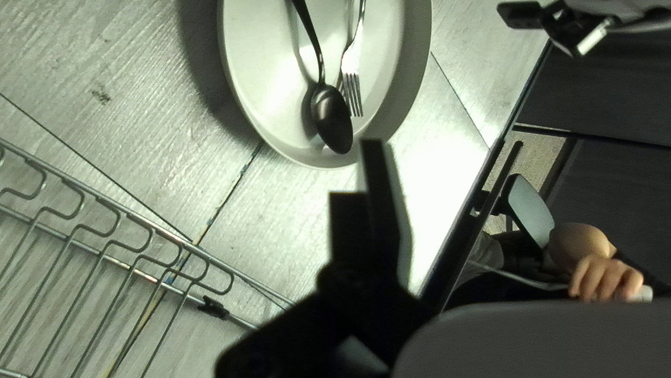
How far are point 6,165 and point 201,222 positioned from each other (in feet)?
0.519

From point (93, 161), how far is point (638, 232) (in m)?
2.330

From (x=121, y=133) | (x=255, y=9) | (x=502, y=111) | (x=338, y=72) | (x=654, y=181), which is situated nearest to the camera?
(x=121, y=133)

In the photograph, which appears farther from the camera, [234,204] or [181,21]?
[234,204]

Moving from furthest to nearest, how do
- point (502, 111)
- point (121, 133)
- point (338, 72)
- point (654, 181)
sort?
point (654, 181) > point (502, 111) > point (338, 72) > point (121, 133)

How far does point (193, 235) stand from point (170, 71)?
130 millimetres

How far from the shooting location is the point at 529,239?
4.610 ft

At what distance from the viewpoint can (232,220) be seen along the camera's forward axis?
0.516 m

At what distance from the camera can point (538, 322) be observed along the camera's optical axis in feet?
0.261

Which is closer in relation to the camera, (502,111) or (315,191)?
(315,191)

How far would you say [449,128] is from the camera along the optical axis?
2.361 ft

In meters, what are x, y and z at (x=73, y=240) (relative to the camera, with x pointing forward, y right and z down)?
(0.416, -0.178, 0.035)

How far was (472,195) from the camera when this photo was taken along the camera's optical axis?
78.0 centimetres

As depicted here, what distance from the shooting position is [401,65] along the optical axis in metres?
0.623

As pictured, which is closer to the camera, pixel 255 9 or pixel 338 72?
pixel 255 9

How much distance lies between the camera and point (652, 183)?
2407mm

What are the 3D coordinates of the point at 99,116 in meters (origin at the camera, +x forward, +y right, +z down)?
(0.416, -0.161, -0.050)

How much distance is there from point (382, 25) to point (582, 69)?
108.0 centimetres

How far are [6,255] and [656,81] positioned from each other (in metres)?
1.439

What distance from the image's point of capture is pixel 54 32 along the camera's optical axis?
0.385m

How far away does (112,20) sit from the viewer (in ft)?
1.349

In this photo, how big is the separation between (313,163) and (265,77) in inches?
3.49

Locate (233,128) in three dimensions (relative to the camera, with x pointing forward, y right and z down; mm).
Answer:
(501, -83, -49)
